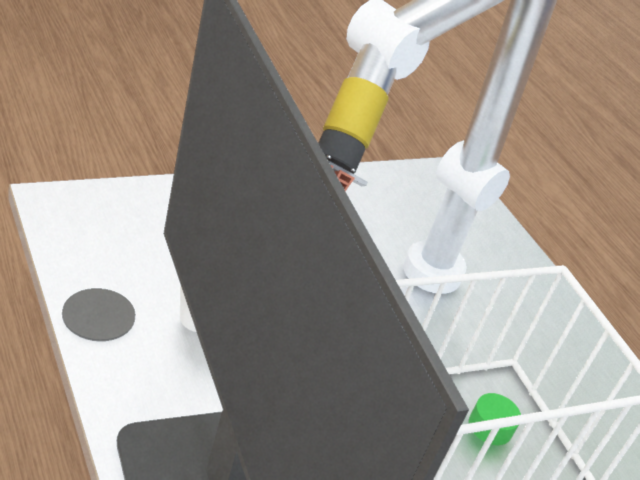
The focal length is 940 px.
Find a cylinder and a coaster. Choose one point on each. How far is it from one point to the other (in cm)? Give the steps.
Cylinder: at (492, 411), depth ~ 122.1 cm
Coaster: at (98, 314), depth ~ 122.5 cm
Difference across the image ~ 52.6 cm
Depth difference = 122.5 - 122.1 = 0.4 cm
Total distance = sqrt(difference across the image**2 + depth difference**2) = sqrt(52.6**2 + 0.4**2) = 52.6 cm
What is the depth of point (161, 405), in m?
1.141
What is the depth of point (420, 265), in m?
1.415
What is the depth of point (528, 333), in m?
1.303
